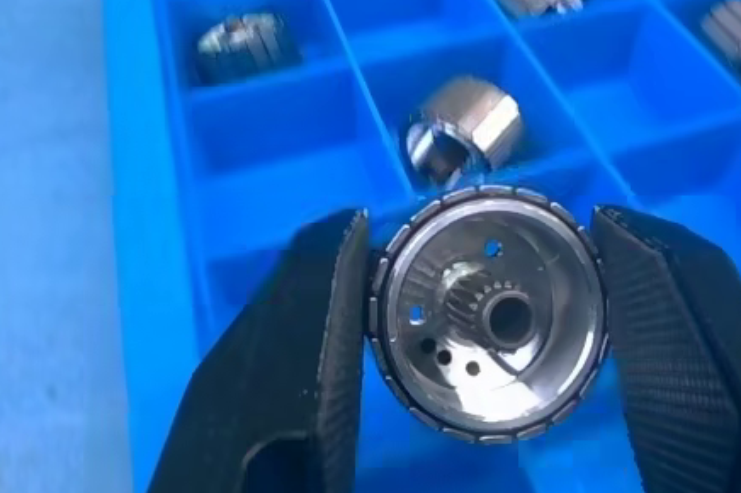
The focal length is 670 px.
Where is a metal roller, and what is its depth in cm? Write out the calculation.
Pixel: (492, 315)
Edge pixels: (487, 187), (487, 442)
Size in the image = 442 − 187 = 255 px
Actual size ≈ 3.9 cm
Depth = focal length × actual size / size in the image = 670 × 3.9 / 255 = 10.2 cm
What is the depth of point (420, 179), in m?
0.20
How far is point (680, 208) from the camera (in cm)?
20.9
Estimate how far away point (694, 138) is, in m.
0.19
